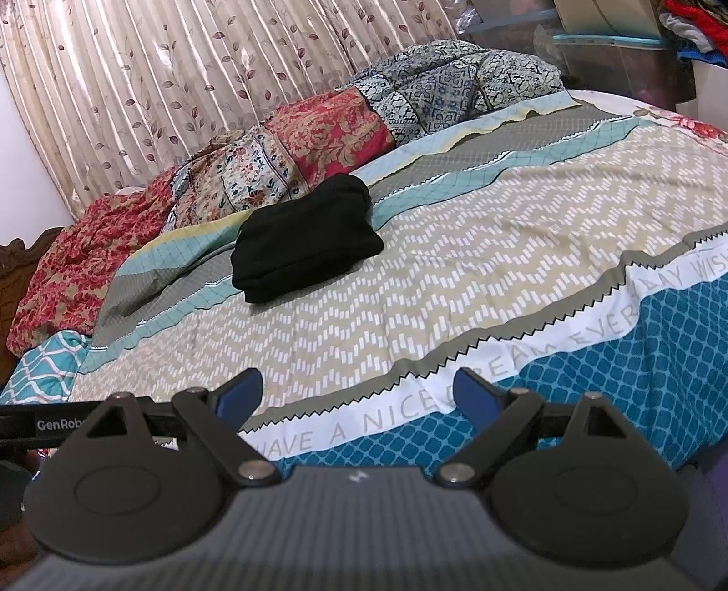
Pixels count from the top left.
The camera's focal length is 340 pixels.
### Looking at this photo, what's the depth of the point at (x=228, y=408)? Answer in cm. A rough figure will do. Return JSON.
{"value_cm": 10}

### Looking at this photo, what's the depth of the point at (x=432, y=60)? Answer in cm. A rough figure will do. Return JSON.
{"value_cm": 75}

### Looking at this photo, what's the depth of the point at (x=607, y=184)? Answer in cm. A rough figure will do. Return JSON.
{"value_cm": 32}

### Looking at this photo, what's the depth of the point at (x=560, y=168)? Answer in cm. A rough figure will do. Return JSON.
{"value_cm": 38}

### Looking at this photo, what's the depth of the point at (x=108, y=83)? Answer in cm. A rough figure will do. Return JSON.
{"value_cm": 97}

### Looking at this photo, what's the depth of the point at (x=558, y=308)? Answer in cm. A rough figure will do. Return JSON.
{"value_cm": 25}

